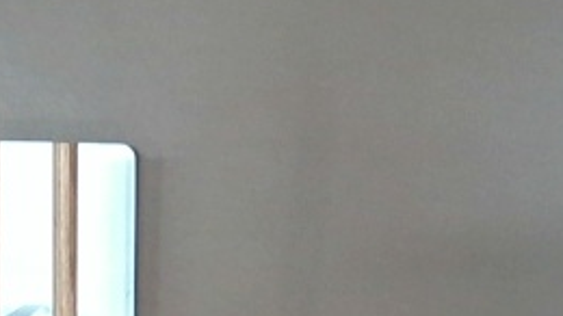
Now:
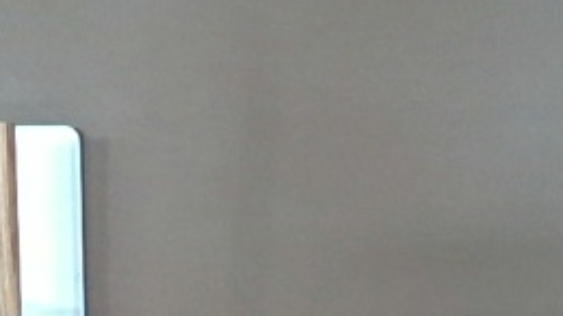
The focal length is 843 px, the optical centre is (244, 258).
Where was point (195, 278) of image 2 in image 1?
[246, 298]
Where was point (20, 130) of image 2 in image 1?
[81, 150]
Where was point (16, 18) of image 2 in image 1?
[77, 37]
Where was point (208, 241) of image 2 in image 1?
[260, 262]
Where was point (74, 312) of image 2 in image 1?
out of view
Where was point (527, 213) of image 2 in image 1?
out of view
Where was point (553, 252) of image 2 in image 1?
out of view
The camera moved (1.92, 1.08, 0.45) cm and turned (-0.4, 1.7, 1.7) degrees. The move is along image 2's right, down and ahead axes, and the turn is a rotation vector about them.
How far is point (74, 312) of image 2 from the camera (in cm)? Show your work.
In image 1: out of view, so can't triangulate
Depth ≈ 61.4 cm
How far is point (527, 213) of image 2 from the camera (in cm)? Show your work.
In image 1: out of view, so can't triangulate
Depth ≈ 62.3 cm
